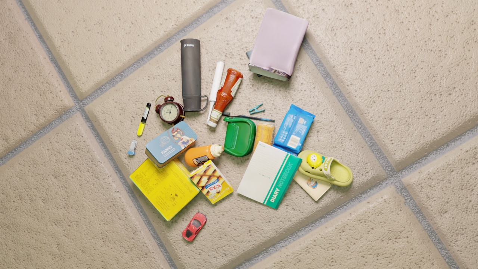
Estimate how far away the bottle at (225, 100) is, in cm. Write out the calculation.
Opposite edges: (236, 70), (211, 126)
Actual size: about 20.9 cm
Apparent size = sqrt((236 - 211)^2 + (126 - 70)^2) = 61 px
Focal length: about 340 px
Distance from the camera = focal length * actual size / apparent size = 340 * 20.9 / 61 = 116.5 cm
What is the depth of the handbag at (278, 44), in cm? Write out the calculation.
Opposite edges: (287, 13), (267, 76)
Actual size: about 21.4 cm
Apparent size = sqrt((287 - 267)^2 + (76 - 13)^2) = 66 px
Distance from the camera = focal length * actual size / apparent size = 340 * 21.4 / 66 = 110.2 cm
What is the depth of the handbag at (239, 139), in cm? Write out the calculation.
Opposite edges: (239, 117), (239, 157)
Actual size: about 13.3 cm
Apparent size = 157 - 117 = 40 px
Distance from the camera = focal length * actual size / apparent size = 340 * 13.3 / 40 = 113.0 cm
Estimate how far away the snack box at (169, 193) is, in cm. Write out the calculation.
Opposite edges: (145, 160), (185, 205)
Actual size: about 21.0 cm
Apparent size = sqrt((185 - 145)^2 + (205 - 160)^2) = 60 px
Distance from the camera = focal length * actual size / apparent size = 340 * 21.0 / 60 = 119.0 cm
